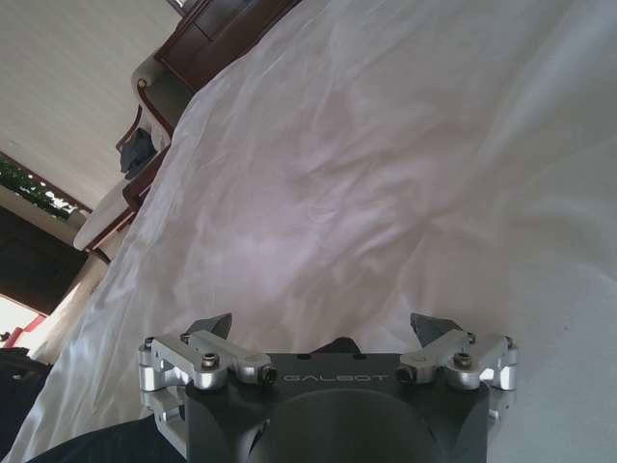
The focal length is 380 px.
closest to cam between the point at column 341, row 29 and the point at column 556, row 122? the point at column 556, row 122
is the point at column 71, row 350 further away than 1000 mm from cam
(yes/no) no
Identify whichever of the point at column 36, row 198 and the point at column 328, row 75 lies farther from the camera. the point at column 36, row 198
